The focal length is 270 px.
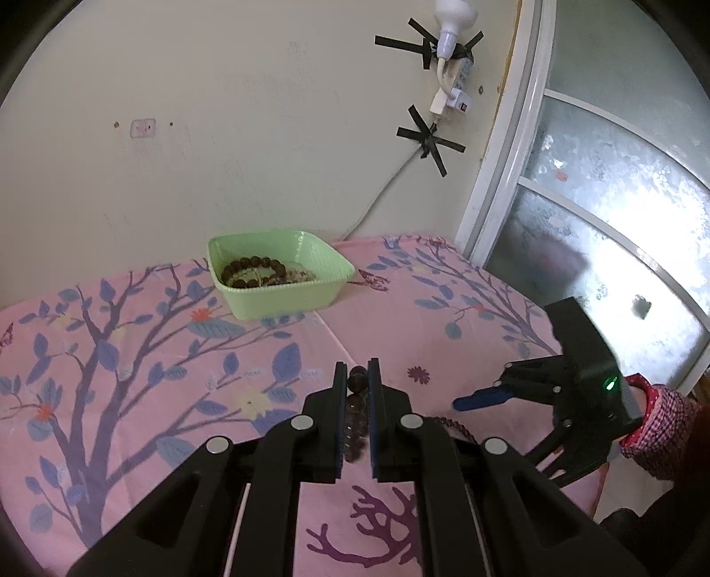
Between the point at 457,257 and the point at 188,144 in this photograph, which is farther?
the point at 457,257

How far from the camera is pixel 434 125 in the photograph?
1.519 ft

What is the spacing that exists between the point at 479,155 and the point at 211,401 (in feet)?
2.572

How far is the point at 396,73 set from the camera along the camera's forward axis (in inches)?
13.86

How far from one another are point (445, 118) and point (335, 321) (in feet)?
1.620

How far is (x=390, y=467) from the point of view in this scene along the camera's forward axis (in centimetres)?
6.7

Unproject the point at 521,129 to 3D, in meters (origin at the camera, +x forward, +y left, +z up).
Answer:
(0.512, -0.435, 0.453)

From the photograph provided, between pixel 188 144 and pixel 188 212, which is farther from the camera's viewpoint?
pixel 188 212

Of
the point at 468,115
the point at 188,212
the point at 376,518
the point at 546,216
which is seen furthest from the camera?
the point at 546,216

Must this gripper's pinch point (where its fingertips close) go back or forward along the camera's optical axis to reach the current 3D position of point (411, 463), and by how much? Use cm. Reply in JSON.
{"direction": "back", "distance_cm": 6.4}

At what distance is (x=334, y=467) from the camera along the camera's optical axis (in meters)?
0.065

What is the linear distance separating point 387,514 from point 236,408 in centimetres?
15.1

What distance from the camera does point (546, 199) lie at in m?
0.539

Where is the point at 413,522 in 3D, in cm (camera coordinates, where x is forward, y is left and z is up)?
(15.4, -4.4, -16.7)

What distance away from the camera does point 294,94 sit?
0.983ft

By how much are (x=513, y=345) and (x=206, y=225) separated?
0.507 m

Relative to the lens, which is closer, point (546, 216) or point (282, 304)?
point (282, 304)

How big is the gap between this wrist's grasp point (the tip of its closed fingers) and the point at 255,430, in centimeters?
12.6

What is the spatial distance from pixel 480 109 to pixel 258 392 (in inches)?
29.55

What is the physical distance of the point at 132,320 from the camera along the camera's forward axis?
246 millimetres

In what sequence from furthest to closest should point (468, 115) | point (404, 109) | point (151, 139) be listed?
point (468, 115), point (404, 109), point (151, 139)

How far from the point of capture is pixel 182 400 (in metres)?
0.193

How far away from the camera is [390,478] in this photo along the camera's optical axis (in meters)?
0.068

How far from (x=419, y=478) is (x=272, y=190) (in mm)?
415

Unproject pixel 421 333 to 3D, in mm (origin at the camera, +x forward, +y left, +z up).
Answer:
(356, -88, -42)

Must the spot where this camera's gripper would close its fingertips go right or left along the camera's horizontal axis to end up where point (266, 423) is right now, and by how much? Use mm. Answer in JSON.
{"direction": "left", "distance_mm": 75}

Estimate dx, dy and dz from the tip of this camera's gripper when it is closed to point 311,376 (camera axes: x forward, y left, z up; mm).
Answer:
(127, 44, -38)
